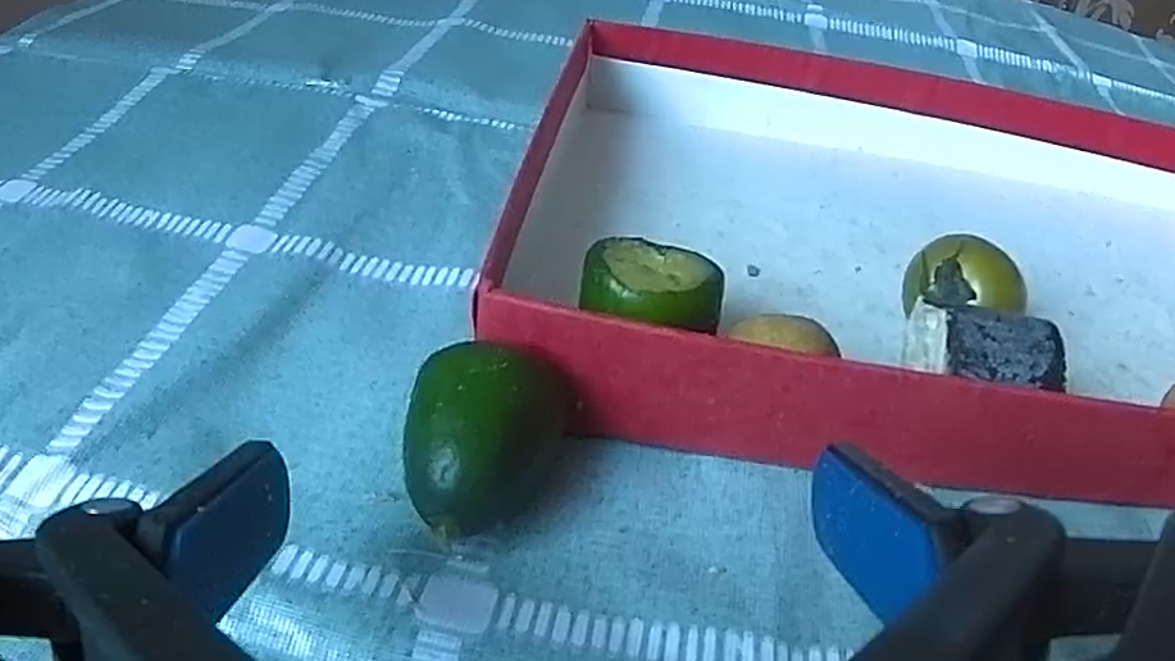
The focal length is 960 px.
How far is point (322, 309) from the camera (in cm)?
23.7
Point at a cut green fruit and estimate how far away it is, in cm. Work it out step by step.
Pixel: (484, 427)
Opposite edges: (457, 537), (504, 346)
Apparent size = sqrt((504 - 457)**2 + (537 - 346)**2) = 197 px
True size ~ 3.8 cm
Distance from the camera = focal length * true size / apparent size = 960 * 3.8 / 197 = 18.5 cm
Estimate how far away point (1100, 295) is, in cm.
27.7
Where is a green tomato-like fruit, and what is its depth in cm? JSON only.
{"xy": [961, 270], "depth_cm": 22.3}
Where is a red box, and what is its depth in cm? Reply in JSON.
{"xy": [819, 167], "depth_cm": 33.0}
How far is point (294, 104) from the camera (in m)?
0.343
